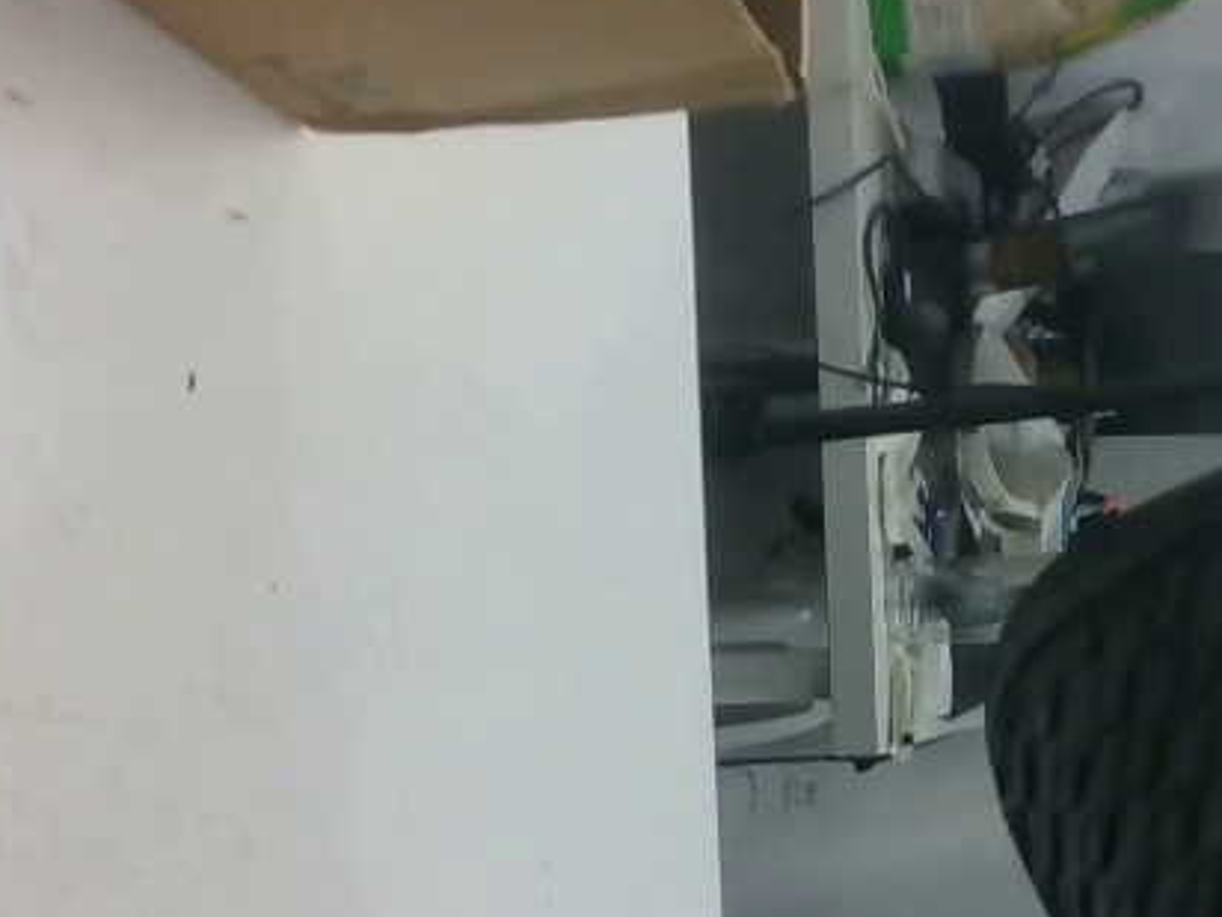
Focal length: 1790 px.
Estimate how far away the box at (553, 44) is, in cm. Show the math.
True size ≈ 13.2 cm
Edge pixels: (185, 44), (802, 44)
Apparent size = 802 - 185 = 617 px
Depth = focal length * true size / apparent size = 1790 * 13.2 / 617 = 38.3 cm
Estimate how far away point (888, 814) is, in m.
2.595
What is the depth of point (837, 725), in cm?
128.8
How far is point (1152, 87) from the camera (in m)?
1.713
